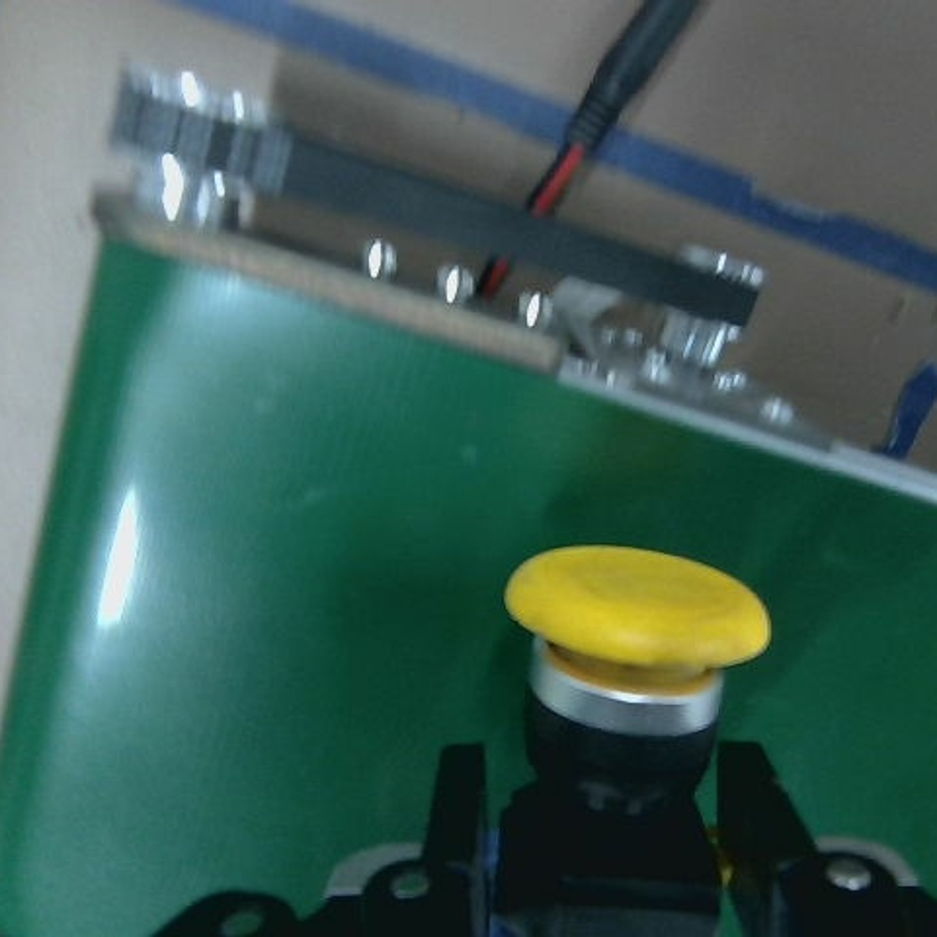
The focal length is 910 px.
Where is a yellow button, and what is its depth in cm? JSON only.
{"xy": [629, 606], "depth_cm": 14.1}
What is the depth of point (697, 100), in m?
0.224
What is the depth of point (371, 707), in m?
0.182
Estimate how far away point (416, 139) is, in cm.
22.1
